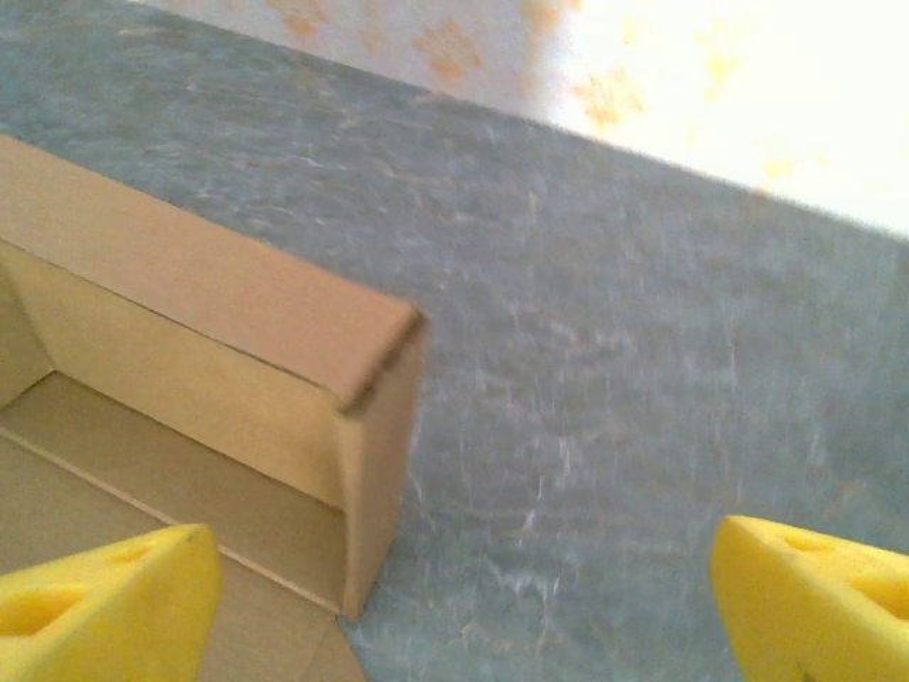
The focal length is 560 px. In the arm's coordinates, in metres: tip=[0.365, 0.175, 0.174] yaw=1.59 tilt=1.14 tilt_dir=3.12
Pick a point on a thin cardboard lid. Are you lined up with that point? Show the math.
Thin cardboard lid: pixel (266, 304)
Going straight down, the gripper lands: below the picture
Offset right in the picture: about -0.050 m
Offset up in the picture: about 0.067 m
Picture right, in the arm's axes = (cos(yaw), sin(yaw)) = (cos(1.59), sin(1.59)) = (-0.019, 1.000)
Picture up, in the arm's axes = (-sin(yaw), cos(yaw)) = (-1.000, -0.019)
Move = offset right * picture right + offset up * picture up = -0.050 * (-0.019, 1.000) + 0.067 * (-1.000, -0.019) = (-0.066, -0.051) m
Goal = tip + move = (0.365, 0.175) + (-0.066, -0.051) = (0.299, 0.124) m
Length of the move = sqrt((-0.066)^2 + (-0.051)^2) = 0.083 m
Lined up (within 0.02 m)? 0.083 >= 0.02, so no
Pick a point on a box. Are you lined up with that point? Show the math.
Box: pixel (196, 377)
Going straight down, the gripper lands: below the picture
Offset right in the picture: about -0.098 m
Offset up in the picture: about 0.097 m
Picture right, in the arm's axes = (cos(yaw), sin(yaw)) = (cos(1.59), sin(1.59)) = (-0.019, 1.000)
Picture up, in the arm's axes = (-sin(yaw), cos(yaw)) = (-1.000, -0.019)
Move = offset right * picture right + offset up * picture up = -0.098 * (-0.019, 1.000) + 0.097 * (-1.000, -0.019) = (-0.095, -0.100) m
Goal = tip + move = (0.365, 0.175) + (-0.095, -0.100) = (0.270, 0.075) m
Length of the move = sqrt((-0.095)^2 + (-0.100)^2) = 0.138 m
Lined up (within 0.02 m)? 0.138 >= 0.02, so no
